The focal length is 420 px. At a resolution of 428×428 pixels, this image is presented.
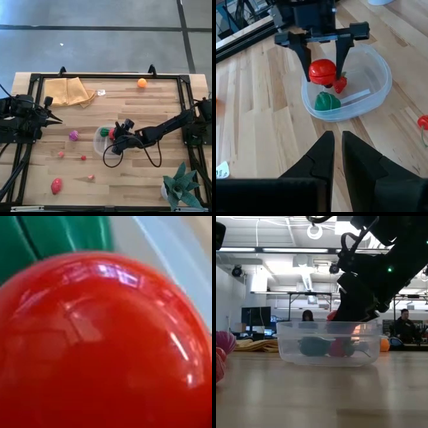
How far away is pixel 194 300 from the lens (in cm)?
18.4

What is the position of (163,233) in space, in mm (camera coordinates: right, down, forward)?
(26, -41, 194)

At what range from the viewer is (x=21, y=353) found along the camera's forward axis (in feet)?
0.241

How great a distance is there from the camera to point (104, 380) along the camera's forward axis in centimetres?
7.4

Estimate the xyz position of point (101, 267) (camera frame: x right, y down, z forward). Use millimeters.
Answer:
(-1, -11, 80)

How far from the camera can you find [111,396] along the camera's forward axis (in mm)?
74

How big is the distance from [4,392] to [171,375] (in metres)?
0.029

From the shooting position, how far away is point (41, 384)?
73 millimetres

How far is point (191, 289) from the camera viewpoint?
18.5 cm

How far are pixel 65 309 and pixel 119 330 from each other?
0.033 feet

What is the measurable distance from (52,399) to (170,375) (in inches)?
0.81

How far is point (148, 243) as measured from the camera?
189 millimetres

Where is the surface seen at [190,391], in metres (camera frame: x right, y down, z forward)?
(0.014, 0.012, 0.078)

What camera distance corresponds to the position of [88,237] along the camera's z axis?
0.115 metres

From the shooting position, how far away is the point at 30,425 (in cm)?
7.4
